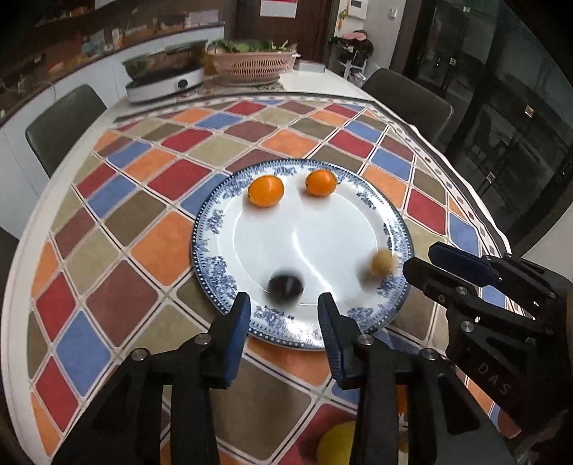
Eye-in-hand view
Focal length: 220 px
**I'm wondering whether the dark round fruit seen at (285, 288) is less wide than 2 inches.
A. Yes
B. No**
A. Yes

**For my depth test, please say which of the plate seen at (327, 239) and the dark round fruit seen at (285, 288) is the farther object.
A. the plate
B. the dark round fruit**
A. the plate

